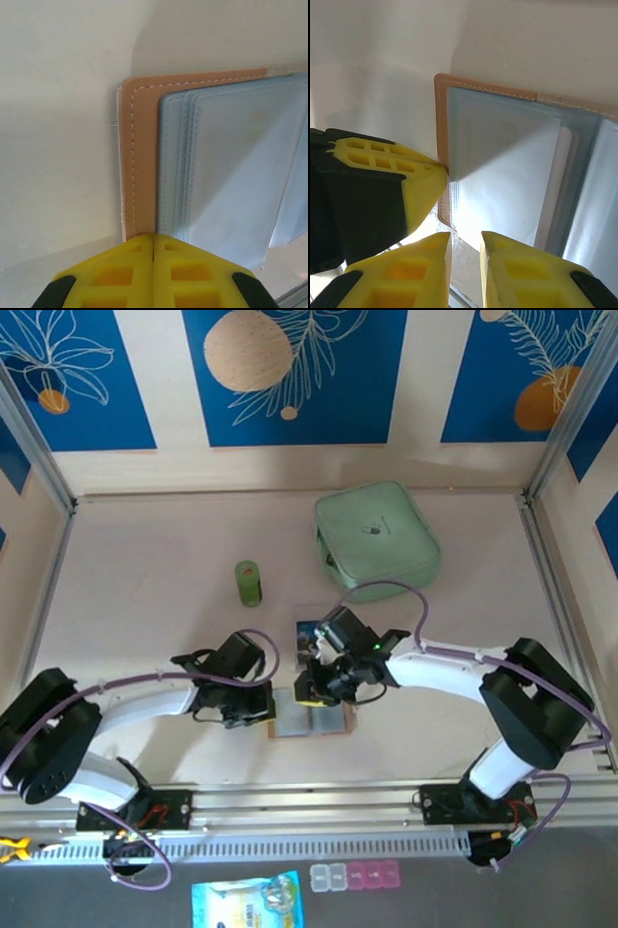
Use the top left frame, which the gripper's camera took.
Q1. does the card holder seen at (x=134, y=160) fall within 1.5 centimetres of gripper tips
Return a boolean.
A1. false

